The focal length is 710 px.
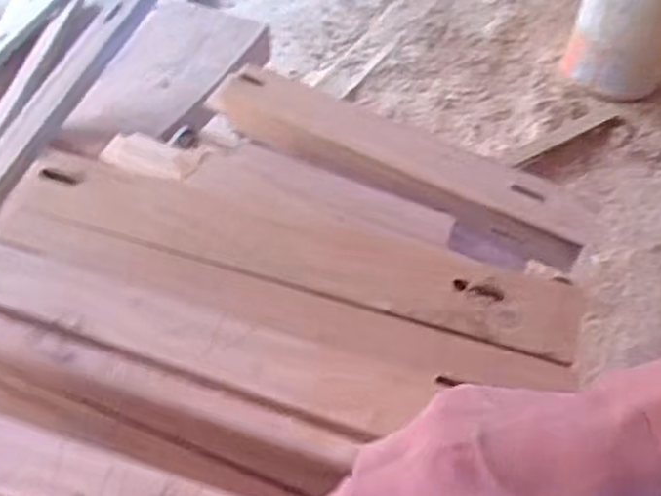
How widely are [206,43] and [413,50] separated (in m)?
0.994

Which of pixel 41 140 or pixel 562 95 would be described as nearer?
pixel 41 140

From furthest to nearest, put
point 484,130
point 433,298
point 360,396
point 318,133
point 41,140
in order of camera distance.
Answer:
point 484,130
point 41,140
point 318,133
point 433,298
point 360,396

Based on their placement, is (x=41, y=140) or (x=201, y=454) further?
(x=41, y=140)

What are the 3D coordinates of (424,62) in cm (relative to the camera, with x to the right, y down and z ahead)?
(27.4, -54.6, 211.5)

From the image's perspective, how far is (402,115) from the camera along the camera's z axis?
201.3 centimetres

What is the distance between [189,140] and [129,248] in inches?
19.32

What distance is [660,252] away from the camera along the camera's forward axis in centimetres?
176.7

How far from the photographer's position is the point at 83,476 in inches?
15.31

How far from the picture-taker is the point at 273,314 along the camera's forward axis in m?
0.505

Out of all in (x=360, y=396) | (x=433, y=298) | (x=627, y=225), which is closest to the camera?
(x=360, y=396)

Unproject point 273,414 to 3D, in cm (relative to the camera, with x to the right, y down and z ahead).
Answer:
(-3.3, 9.6, 41.1)

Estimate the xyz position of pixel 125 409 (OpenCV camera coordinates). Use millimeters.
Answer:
(-136, 107, 468)

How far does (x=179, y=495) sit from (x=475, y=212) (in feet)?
1.527

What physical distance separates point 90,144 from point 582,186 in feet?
4.106

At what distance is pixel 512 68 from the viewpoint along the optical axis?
2104 millimetres

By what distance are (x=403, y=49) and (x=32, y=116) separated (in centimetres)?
128.7

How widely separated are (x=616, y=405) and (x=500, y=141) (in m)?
1.711

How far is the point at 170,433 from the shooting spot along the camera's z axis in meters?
0.461

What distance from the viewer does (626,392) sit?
0.320 m

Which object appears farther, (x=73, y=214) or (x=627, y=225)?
(x=627, y=225)

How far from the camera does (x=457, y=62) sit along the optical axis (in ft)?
6.951

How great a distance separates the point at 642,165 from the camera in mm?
1908
